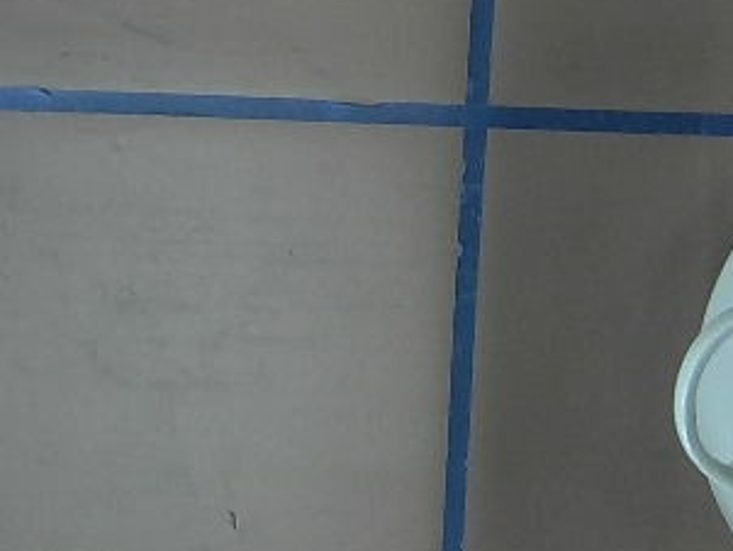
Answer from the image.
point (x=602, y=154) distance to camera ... 0.49 m
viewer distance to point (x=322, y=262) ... 0.51 m
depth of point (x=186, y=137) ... 0.49 m
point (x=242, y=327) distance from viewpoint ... 0.52 m
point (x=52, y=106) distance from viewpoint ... 0.49 m
